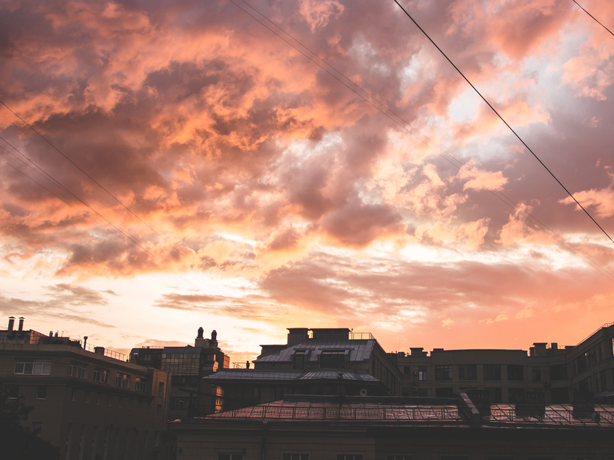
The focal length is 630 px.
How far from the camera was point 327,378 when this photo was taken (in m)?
73.7

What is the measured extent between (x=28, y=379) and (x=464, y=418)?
5076cm

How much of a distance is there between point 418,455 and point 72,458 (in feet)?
154

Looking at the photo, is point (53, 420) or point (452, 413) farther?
point (53, 420)

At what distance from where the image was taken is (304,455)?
39.2m

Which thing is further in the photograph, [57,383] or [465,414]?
[57,383]

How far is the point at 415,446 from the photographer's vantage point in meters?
39.0

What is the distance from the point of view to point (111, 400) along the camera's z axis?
271 feet

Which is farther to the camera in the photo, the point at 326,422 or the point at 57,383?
the point at 57,383

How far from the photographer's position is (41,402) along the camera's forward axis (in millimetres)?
71691

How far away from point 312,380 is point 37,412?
29.6 meters

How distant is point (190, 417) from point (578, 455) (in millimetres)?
25388

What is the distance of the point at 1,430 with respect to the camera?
37.1 metres

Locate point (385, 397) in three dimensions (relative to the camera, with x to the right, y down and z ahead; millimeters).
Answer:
(6125, 12753, 48349)

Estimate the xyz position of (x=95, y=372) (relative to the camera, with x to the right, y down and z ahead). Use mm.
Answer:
(-25232, 17208, 79729)

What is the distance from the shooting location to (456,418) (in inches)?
1661

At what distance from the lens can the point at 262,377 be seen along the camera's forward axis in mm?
78135

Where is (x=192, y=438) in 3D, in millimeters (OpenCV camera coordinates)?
(-6870, 12760, 40177)

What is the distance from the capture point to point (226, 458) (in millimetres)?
39544

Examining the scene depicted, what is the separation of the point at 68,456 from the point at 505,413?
49410 mm

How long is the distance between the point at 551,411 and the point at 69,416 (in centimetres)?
5193
